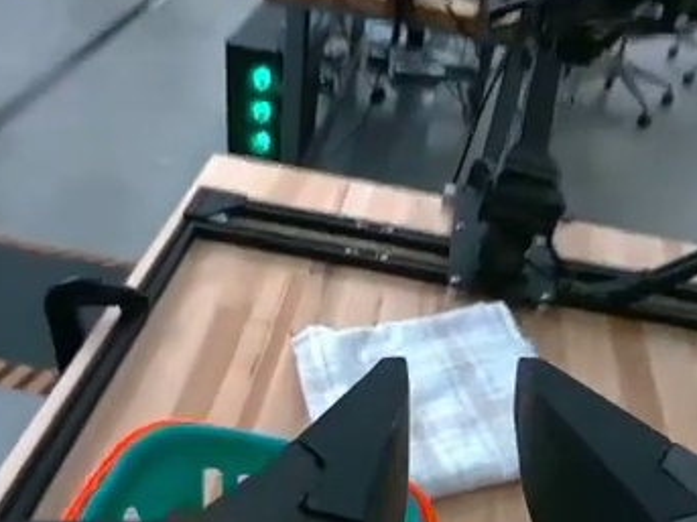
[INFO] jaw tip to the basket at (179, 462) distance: 431 mm
